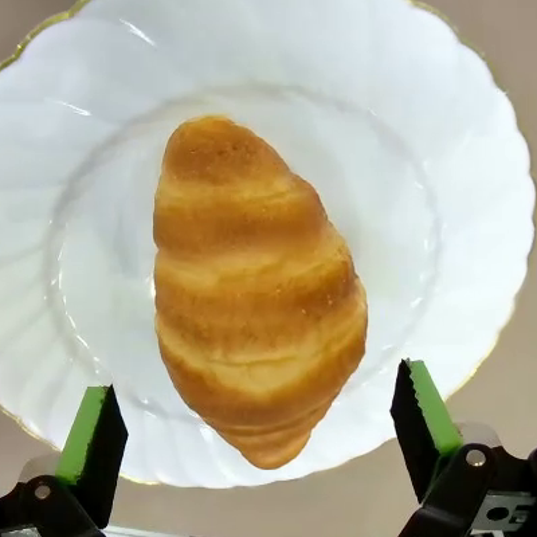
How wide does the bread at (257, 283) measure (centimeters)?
~6.6 centimeters

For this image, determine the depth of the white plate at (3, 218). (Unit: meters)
~0.145 meters

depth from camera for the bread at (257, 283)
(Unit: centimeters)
~13.0 centimeters

